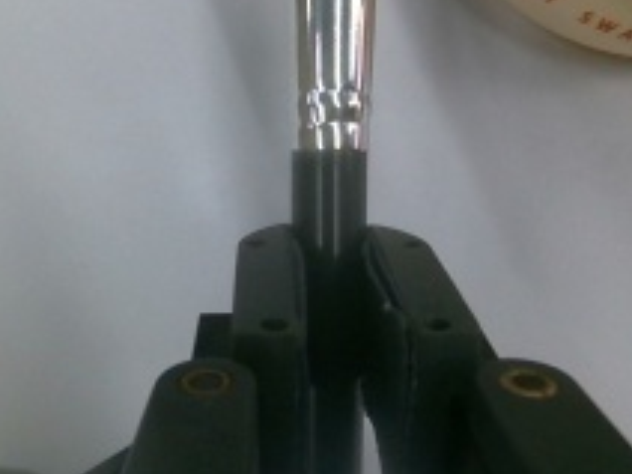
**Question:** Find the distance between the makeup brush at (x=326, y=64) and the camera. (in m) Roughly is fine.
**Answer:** 0.09 m

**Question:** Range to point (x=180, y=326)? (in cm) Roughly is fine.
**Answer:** 15 cm

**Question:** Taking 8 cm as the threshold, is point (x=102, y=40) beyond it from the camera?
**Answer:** Yes

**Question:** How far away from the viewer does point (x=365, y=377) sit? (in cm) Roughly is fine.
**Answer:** 9 cm

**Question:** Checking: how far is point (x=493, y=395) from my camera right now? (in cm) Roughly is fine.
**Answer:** 7 cm

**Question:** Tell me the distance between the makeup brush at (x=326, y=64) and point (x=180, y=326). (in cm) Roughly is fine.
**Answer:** 8 cm

